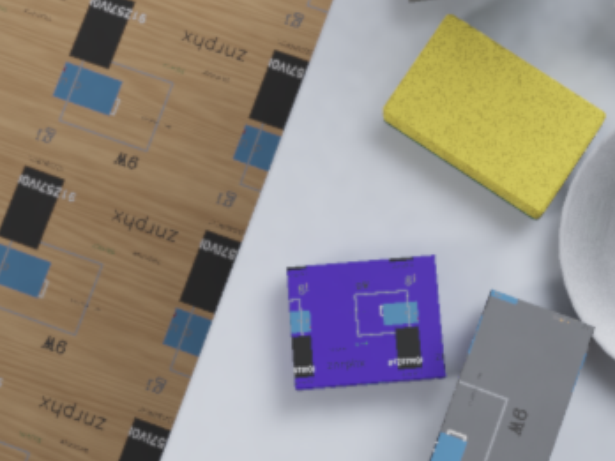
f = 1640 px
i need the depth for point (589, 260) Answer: approx. 95.3 centimetres
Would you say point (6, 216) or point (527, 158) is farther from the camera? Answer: point (6, 216)
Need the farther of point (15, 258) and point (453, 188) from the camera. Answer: point (15, 258)
